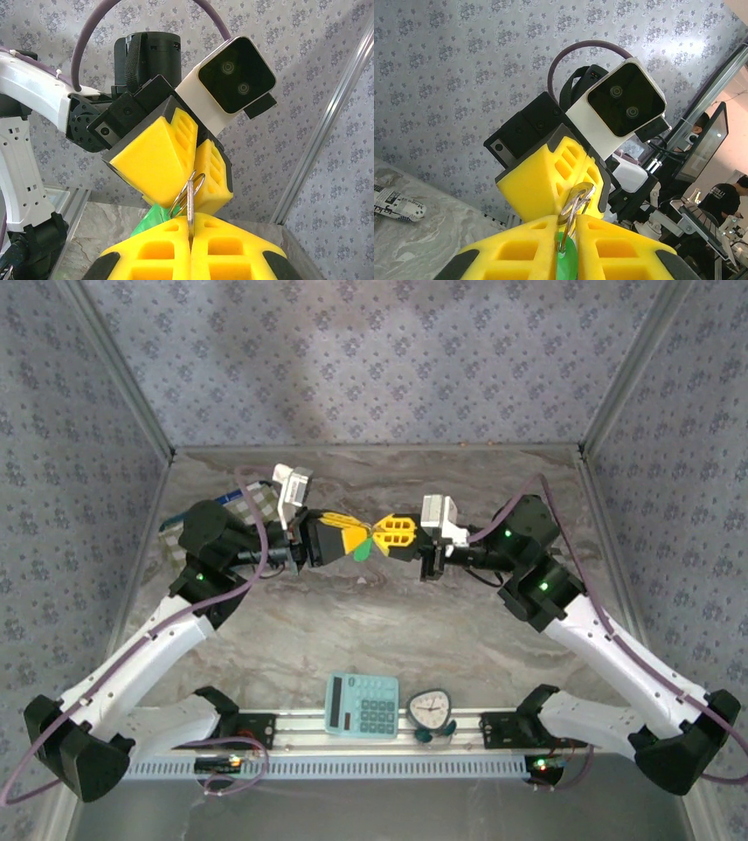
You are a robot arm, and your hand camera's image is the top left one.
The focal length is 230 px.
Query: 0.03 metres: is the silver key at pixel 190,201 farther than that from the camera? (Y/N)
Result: Y
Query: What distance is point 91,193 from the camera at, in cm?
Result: about 76.8 centimetres
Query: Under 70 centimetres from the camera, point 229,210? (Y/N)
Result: N
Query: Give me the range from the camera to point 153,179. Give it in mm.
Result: about 96 millimetres
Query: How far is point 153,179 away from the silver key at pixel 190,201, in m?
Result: about 0.022 metres
